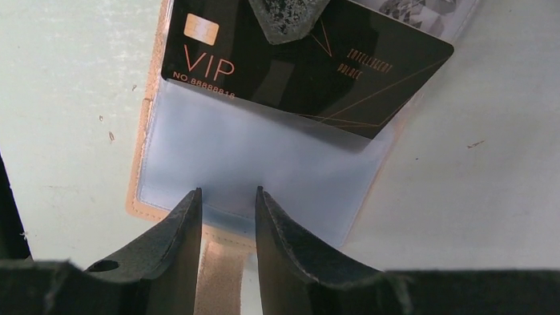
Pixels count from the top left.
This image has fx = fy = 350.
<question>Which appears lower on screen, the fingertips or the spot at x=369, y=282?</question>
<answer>the spot at x=369, y=282</answer>
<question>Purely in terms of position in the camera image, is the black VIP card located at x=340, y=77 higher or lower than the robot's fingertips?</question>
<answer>higher</answer>
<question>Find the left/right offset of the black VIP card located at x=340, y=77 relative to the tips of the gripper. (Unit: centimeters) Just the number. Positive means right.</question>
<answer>4</answer>
